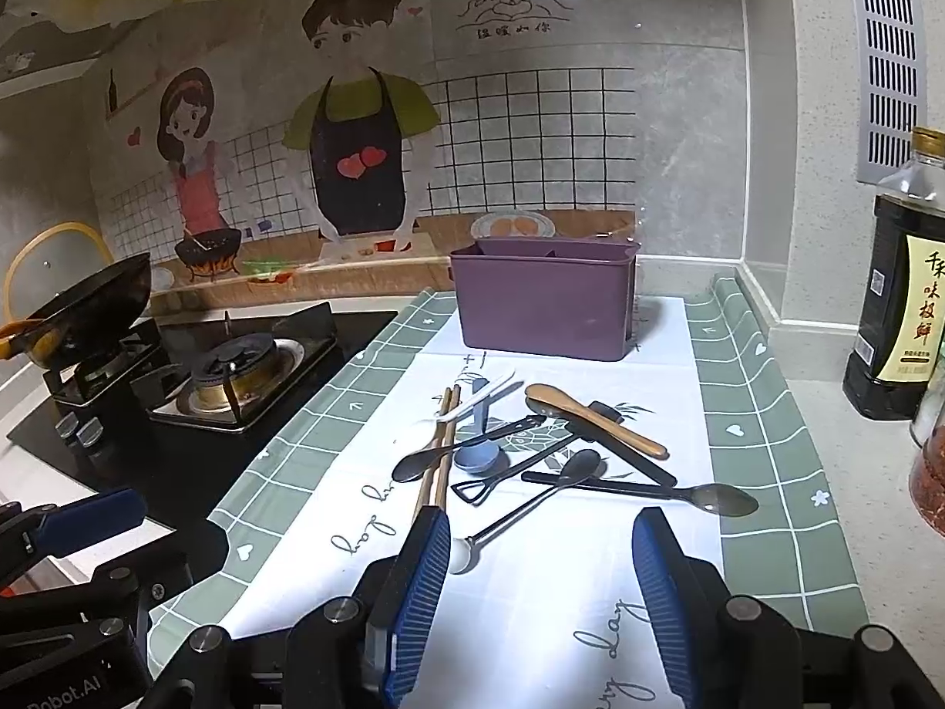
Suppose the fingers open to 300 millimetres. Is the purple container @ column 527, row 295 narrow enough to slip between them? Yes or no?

Yes

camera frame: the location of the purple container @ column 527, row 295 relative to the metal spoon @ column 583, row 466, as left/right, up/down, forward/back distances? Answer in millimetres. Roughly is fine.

44 millimetres to the left, then 151 millimetres up, then 131 millimetres forward

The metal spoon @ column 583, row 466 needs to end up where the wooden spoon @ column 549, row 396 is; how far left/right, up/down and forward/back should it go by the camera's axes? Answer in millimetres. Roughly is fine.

23 millimetres to the left, then 50 millimetres up, then 80 millimetres forward

